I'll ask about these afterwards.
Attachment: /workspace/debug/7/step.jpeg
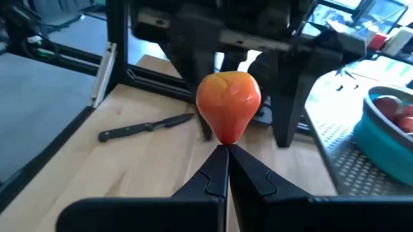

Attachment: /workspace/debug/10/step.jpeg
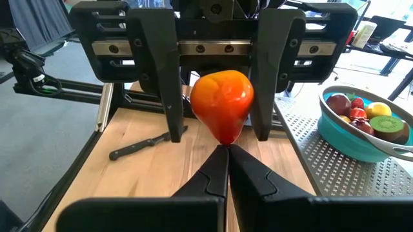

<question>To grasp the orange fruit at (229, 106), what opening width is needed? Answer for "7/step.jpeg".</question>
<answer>That'd be about 30 mm.</answer>
